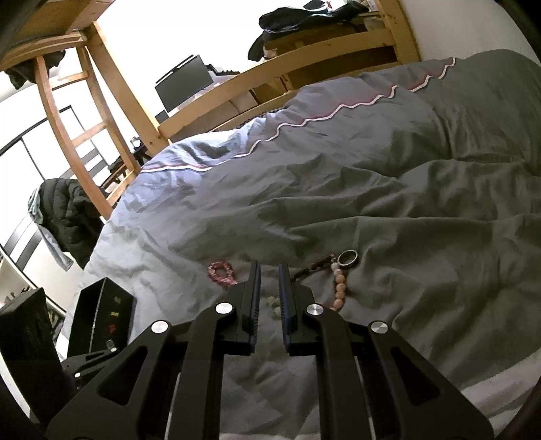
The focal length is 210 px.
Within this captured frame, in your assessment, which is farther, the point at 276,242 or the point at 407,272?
the point at 276,242

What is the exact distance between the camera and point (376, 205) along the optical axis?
7.45 inches

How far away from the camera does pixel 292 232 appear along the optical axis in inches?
8.83

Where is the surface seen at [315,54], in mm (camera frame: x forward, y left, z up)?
(543, -153, 564)

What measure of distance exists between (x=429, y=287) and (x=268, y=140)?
39.5cm

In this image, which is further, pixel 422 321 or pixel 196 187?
pixel 196 187

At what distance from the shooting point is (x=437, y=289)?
11.3cm

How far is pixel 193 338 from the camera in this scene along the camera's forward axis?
60mm

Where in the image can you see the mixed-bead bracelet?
[339, 291]

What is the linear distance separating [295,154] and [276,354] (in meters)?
0.272

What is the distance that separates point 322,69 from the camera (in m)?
0.634

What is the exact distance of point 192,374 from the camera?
4.5cm

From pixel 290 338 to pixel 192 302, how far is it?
0.202m

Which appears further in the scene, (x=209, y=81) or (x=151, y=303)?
(x=209, y=81)

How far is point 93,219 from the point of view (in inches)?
39.98

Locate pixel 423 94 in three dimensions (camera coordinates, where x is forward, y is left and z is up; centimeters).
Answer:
(27.3, -30.0, 24.3)

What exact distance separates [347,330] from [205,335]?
2.02 inches

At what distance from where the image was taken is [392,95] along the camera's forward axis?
0.314m

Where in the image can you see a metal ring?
(347,258)
